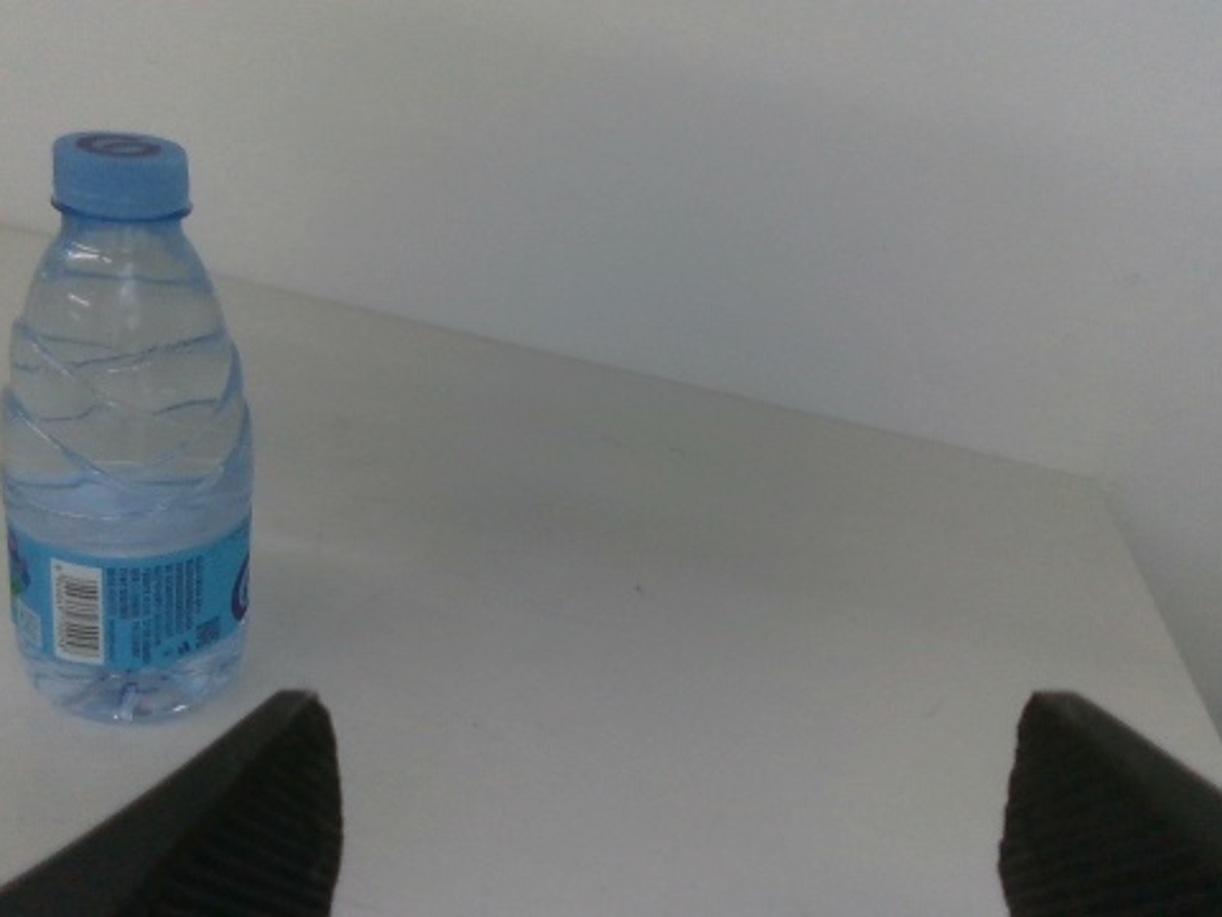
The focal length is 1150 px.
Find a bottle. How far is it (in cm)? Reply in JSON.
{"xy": [120, 406], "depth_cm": 30.2}
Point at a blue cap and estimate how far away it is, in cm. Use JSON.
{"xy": [120, 169], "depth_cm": 28.3}
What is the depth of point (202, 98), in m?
0.623
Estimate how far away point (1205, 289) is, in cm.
60.0
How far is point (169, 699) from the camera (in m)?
0.342
